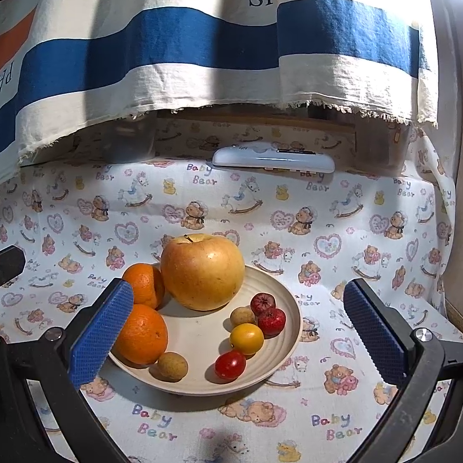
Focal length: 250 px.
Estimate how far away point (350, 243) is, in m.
0.30
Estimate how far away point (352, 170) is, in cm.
30.1
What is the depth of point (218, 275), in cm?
22.1
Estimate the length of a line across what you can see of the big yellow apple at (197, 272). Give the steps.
True size ~ 8.1 cm
Endpoints: (161, 272), (244, 272)
Apparent size = 244 - 161 = 83 px
